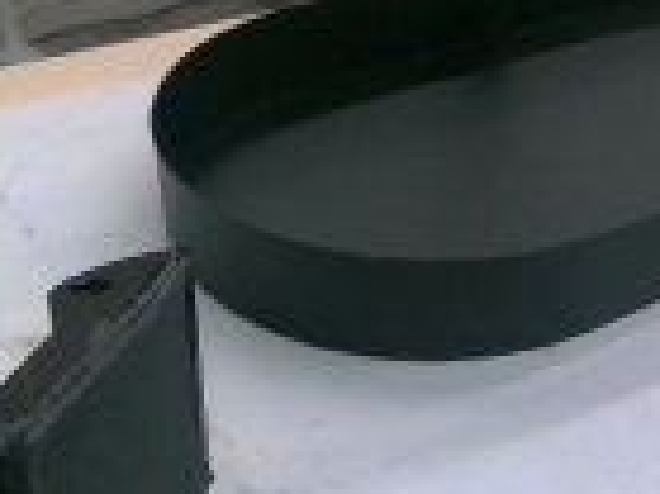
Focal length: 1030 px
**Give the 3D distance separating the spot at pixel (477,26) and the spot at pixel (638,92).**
6.3 centimeters

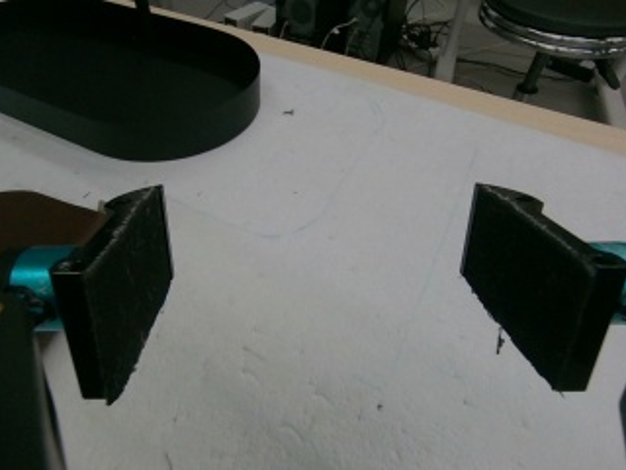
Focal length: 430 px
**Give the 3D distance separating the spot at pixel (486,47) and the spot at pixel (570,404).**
196.7 centimeters

